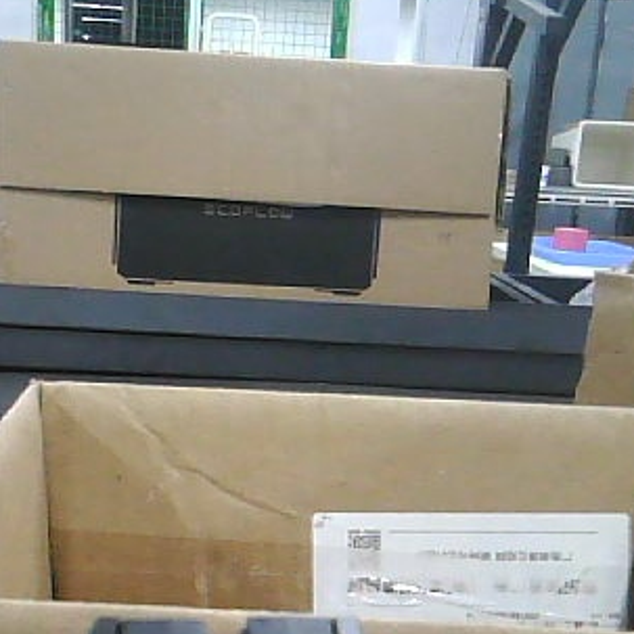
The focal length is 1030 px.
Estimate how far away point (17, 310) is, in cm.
93.6
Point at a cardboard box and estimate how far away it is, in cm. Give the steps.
Pixel: (191, 174)
Edge pixels: (236, 296), (250, 57)
Size in pixels = sqrt((250 - 236)**2 + (296 - 57)**2) = 239 px
True size ~ 21.9 cm
Depth = focal length * true size / size in pixels = 1030 * 21.9 / 239 = 94.4 cm
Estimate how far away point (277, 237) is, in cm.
97.7
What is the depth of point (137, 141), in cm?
94.9
